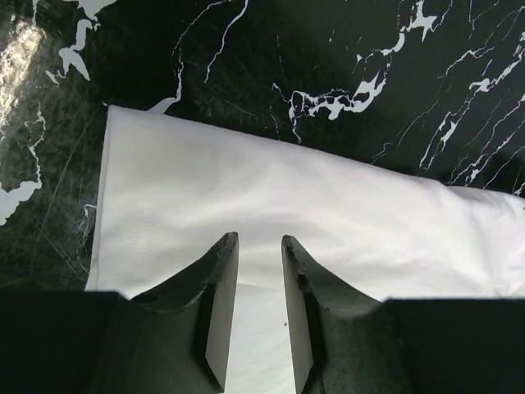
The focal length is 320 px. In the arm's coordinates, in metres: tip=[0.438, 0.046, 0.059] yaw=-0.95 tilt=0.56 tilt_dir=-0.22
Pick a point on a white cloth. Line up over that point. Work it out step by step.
White cloth: at (183, 182)
Spot straight below the gripper: (230, 202)
Error right in the picture ≈ -0.025 m
Error up in the picture ≈ 0.017 m
Picture right, in the arm's axes = (cos(yaw), sin(yaw)) = (cos(-0.95), sin(-0.95)) = (0.582, -0.813)
Picture up, in the arm's axes = (-sin(yaw), cos(yaw)) = (0.813, 0.582)
Move = error right * picture right + error up * picture up = -0.025 * (0.582, -0.813) + 0.017 * (0.813, 0.582) = (-0.001, 0.030) m
Goal = tip + move = (0.438, 0.046) + (-0.001, 0.030) = (0.437, 0.076) m
Length of the move = sqrt((-0.001)^2 + 0.030^2) = 0.030 m
Lined up before moving (within 0.02 m)? 0.030 >= 0.02, so no
